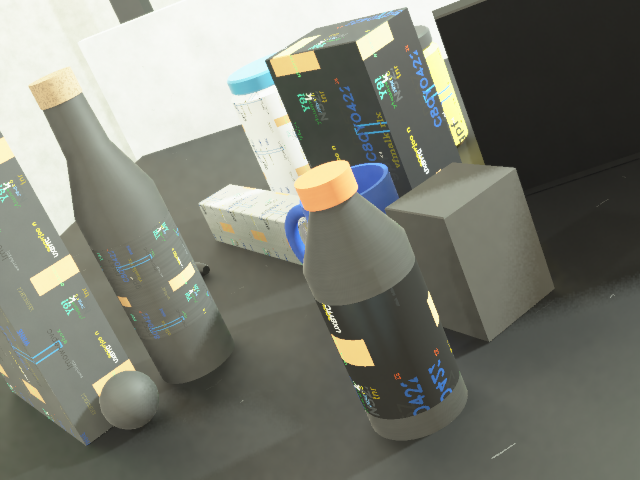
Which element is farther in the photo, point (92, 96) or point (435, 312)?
point (92, 96)

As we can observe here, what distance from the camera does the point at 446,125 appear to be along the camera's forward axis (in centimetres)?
70.4

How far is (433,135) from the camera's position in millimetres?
693

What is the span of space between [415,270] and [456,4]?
17.3 cm

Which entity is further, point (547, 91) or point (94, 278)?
point (94, 278)

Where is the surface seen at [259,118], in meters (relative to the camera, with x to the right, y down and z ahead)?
(-0.055, -0.110, 0.798)

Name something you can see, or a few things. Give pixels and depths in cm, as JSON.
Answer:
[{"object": "ball", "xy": [129, 399], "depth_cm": 58.2}]

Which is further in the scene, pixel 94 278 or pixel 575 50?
pixel 94 278

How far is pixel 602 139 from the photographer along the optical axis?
2.125ft

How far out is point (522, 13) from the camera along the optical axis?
1.744 feet

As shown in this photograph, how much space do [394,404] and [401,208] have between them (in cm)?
12.6

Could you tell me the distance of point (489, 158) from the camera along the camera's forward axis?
64.6cm

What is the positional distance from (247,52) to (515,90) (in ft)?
2.26

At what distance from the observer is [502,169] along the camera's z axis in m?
0.53

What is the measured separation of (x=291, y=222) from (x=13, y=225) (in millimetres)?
192

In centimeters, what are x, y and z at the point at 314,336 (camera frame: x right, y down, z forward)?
(-0.4, 6.8, 62.3)

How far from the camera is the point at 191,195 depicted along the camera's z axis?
1049 mm

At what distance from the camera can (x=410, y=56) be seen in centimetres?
67.2
